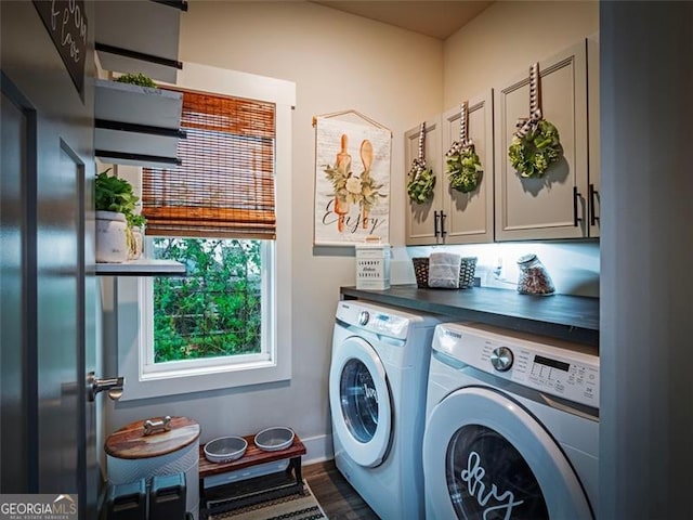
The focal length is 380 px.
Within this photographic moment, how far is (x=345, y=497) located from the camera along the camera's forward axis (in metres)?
1.91

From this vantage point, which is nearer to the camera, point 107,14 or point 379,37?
point 107,14

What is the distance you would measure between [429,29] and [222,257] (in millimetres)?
2043

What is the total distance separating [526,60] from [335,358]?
195 centimetres

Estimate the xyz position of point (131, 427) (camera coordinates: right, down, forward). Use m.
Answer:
(-0.99, 0.77, 1.73)

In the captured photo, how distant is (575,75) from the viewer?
147cm

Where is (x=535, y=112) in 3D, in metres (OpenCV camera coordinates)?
(0.81, -0.64, 1.62)

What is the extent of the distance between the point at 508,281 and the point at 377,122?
1.29 metres

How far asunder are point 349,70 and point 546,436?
2.24 meters

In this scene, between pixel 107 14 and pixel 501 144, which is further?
pixel 501 144

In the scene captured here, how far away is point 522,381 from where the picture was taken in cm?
101

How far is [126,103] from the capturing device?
117 centimetres

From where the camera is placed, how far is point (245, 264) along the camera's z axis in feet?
7.27

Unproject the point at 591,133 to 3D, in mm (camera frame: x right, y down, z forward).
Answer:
(931, -479, 1427)

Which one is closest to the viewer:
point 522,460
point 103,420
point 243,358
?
point 522,460

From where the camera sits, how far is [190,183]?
1.98 meters

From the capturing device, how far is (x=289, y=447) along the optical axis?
2012mm

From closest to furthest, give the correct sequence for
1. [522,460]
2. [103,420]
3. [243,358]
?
[522,460]
[103,420]
[243,358]

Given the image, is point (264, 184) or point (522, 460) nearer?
point (522, 460)

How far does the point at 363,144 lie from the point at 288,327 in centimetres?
124

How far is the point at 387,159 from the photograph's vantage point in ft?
8.17

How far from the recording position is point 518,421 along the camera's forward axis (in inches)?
38.3

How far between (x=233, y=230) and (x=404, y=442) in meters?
1.35
